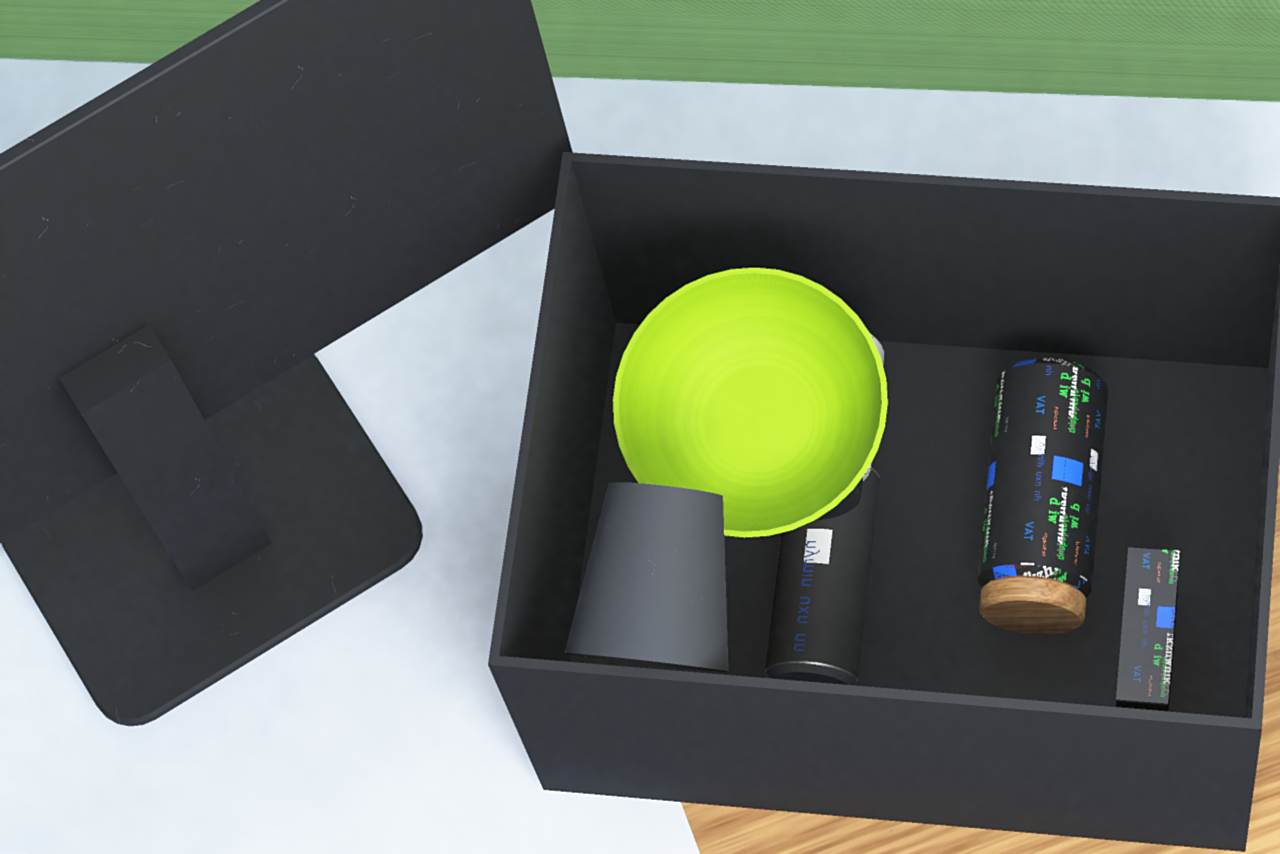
Prompt: Tell me the distance from the viewpoint to pixel (678,31).
Response: 2.65 metres

Prompt: Tell me the distance from the viewpoint to the cup at (655,580).
Response: 1.97 metres

Prompt: Tell me the distance from the viewpoint to the can at (823,595).
Response: 2.15 metres

Prompt: Tell me the distance from the viewpoint to pixel (563,682).
Response: 1.99 metres

Prompt: Tell me the distance from the viewpoint to the monitor at (226,289).
Response: 2.03 metres

Prompt: Tell me the distance from the viewpoint to the jar at (1042,496).
Response: 2.14 metres

Prompt: The jar at (1042,496) and the monitor at (226,289): distance?
Response: 0.48 metres

